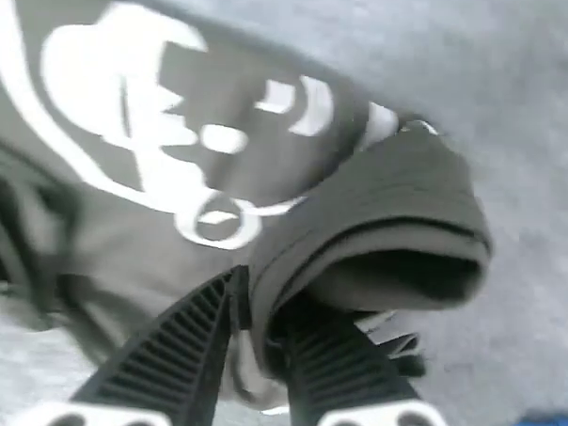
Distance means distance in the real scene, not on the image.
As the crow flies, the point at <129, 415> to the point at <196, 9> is 121mm.
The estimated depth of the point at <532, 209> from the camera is 166mm.
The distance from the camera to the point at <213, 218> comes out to 162mm.
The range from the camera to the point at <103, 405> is 77mm.
